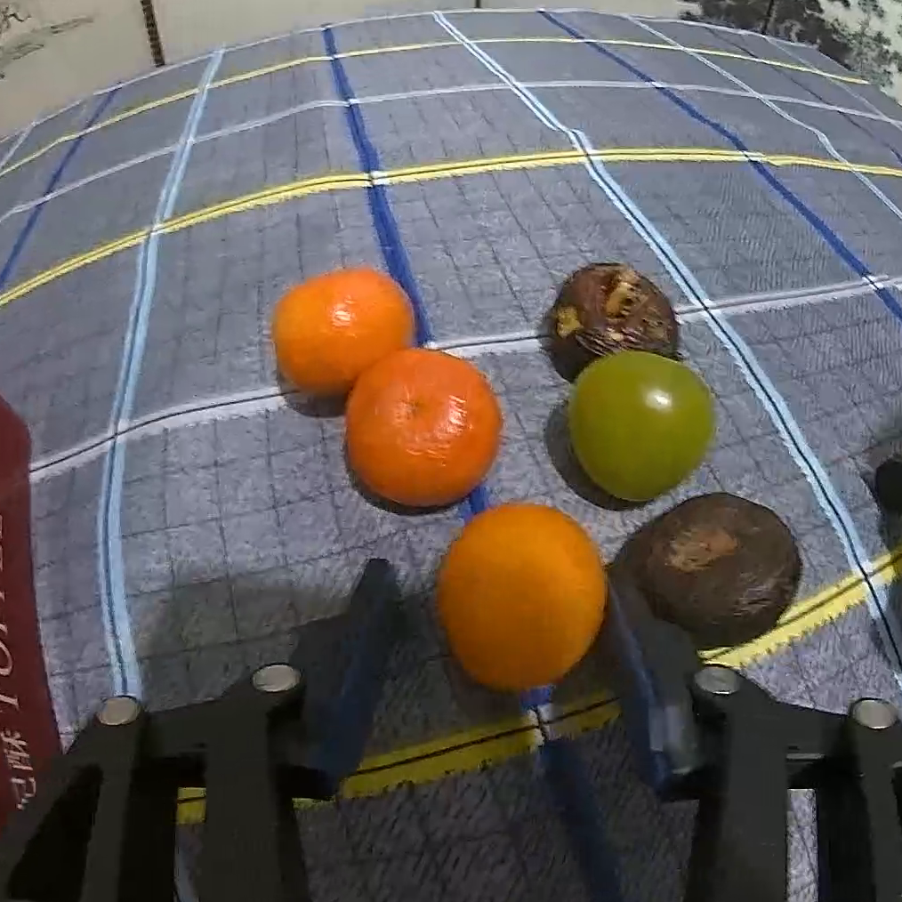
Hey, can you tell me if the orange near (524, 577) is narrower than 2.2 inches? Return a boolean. True
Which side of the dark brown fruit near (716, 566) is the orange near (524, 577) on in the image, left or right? Left
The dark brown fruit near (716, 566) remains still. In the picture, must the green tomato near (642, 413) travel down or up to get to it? Down
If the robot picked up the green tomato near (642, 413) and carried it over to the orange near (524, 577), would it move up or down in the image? Down
